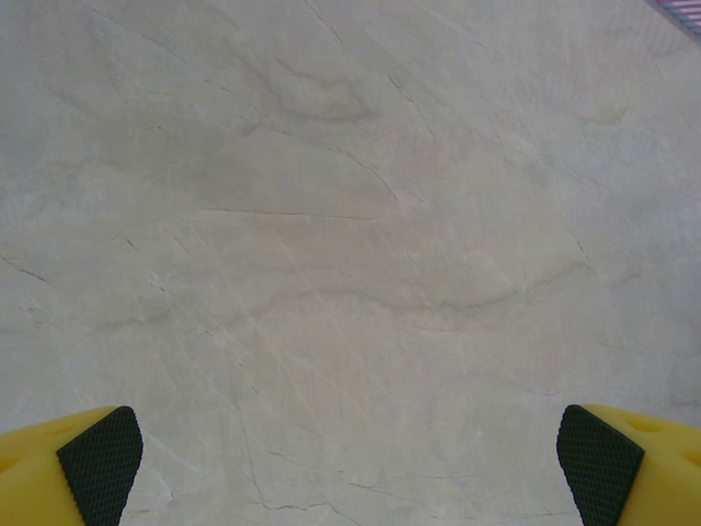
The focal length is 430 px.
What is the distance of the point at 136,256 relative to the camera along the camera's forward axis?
0.702 ft

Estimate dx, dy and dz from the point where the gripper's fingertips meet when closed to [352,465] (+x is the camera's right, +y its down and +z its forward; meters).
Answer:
(0.004, 0.080, 0.152)

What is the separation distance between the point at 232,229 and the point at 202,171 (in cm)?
3.5

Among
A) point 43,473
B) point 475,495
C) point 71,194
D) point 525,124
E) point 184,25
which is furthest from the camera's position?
point 525,124

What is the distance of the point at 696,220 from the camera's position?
389mm

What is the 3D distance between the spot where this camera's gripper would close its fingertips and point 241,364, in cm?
14.7

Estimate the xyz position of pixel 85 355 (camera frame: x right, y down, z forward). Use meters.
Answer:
(-0.122, 0.043, 0.202)

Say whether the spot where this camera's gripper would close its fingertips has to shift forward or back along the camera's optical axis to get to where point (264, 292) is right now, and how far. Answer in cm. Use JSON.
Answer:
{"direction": "forward", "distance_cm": 14.4}

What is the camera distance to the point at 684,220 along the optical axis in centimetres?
38.2

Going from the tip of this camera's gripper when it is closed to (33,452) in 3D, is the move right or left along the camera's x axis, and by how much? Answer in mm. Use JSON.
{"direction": "left", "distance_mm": 51}

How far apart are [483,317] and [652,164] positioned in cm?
23.0

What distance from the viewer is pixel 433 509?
261 mm

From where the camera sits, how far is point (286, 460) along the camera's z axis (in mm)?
231

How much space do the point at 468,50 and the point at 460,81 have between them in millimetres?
27

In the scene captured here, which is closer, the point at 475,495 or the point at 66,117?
the point at 66,117

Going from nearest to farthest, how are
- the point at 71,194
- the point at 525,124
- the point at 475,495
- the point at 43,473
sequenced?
the point at 43,473, the point at 71,194, the point at 475,495, the point at 525,124

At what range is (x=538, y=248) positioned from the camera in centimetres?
31.4

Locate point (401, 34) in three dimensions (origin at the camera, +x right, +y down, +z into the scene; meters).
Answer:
(0.038, -0.154, 0.287)

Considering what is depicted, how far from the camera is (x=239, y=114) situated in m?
0.240

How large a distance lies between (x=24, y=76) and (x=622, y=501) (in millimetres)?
273

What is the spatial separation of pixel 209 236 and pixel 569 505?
1.006 ft

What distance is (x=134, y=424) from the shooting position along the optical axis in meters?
0.092

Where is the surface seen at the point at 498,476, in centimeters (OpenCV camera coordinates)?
(10.2, 14.0, 28.2)

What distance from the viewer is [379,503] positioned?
249mm

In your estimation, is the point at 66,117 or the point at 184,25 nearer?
the point at 66,117

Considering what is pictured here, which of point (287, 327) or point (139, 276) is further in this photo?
point (287, 327)

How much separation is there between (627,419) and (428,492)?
0.696 feet
